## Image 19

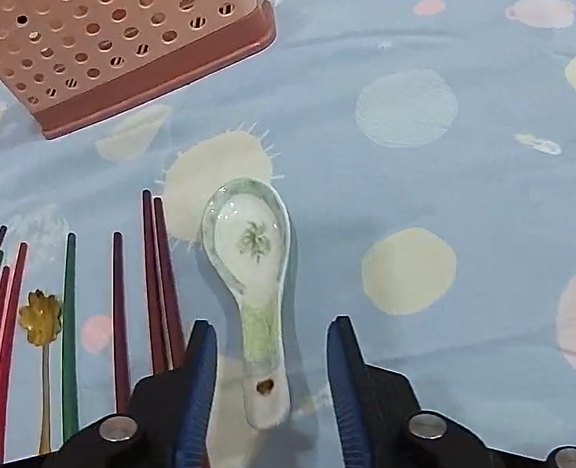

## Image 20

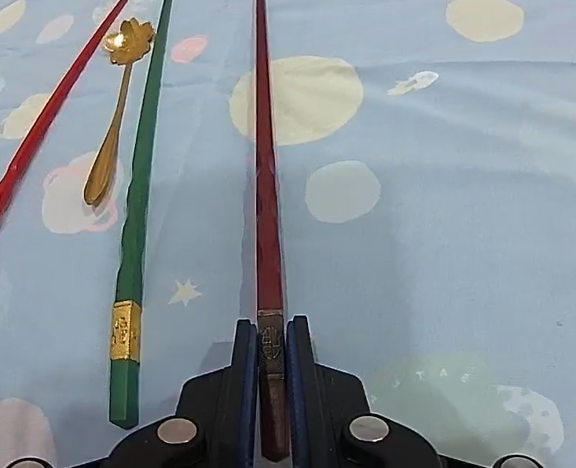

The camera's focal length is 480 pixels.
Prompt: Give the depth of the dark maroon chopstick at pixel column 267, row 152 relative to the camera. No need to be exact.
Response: 172 millimetres

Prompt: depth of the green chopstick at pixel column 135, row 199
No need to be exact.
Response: 175 millimetres

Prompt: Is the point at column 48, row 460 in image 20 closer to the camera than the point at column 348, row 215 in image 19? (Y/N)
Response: Y

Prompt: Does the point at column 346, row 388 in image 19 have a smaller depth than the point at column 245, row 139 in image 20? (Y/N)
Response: Y

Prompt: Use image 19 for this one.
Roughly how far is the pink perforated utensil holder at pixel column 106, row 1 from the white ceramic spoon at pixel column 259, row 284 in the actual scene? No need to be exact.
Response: 188 millimetres

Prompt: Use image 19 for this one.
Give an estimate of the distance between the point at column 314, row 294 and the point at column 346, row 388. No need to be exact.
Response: 86 millimetres

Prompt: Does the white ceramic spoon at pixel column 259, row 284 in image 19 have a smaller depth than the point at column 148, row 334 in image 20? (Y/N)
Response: N

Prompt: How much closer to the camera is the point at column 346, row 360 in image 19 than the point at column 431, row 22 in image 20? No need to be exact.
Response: 90 millimetres

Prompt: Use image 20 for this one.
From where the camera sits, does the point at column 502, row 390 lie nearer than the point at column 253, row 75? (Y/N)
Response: Y

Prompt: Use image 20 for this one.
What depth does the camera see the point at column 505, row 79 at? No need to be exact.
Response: 167 millimetres

